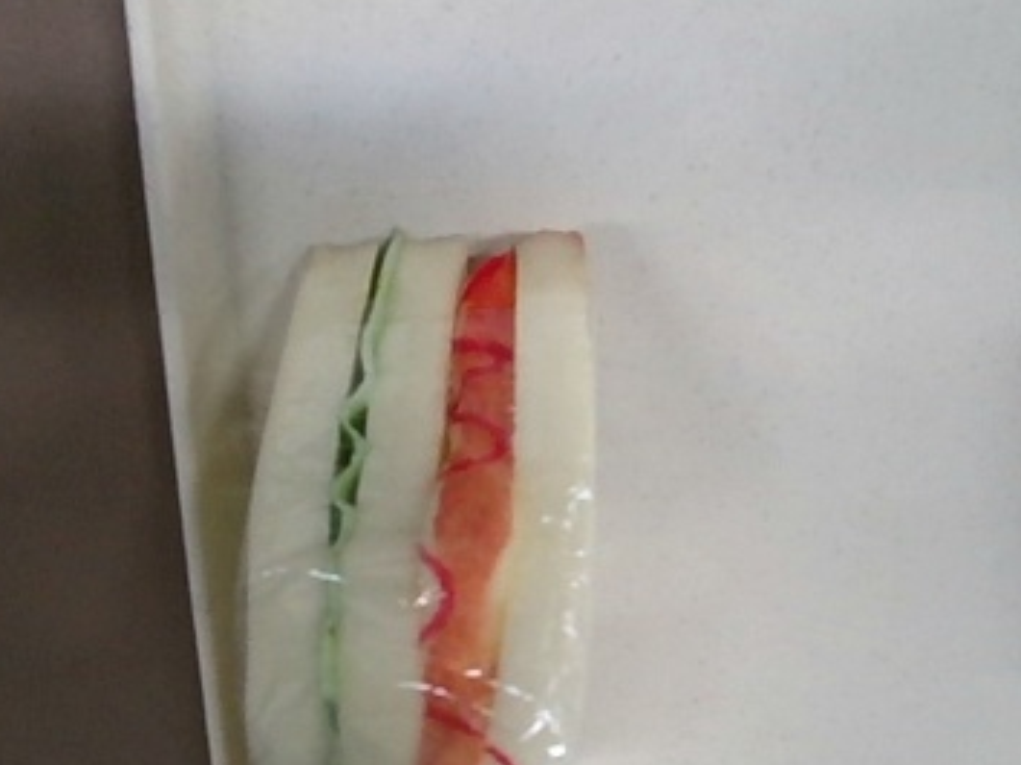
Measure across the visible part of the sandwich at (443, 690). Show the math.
Real size ≈ 4.0 cm
Edge pixels: (245, 683), (576, 696)
Apparent size = √((576 − 245)² + (696 − 683)²) = 331 px
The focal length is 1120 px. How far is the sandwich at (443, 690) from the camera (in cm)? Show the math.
Distance from the camera = focal length × real size / apparent size = 1120 × 4.0 / 331 = 13.5 cm
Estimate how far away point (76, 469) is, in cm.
20.2
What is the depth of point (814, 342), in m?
0.21
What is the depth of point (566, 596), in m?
0.14
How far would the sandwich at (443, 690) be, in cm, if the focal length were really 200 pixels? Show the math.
Distance from the camera = focal length × real size / apparent size = 200 × 4.0 / 331 = 2.4 cm
